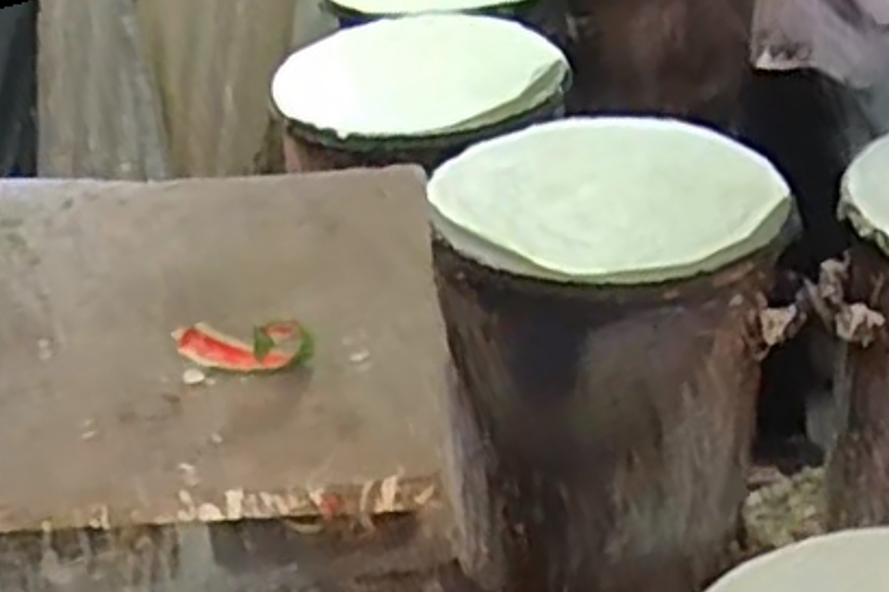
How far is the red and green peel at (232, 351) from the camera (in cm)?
76.9
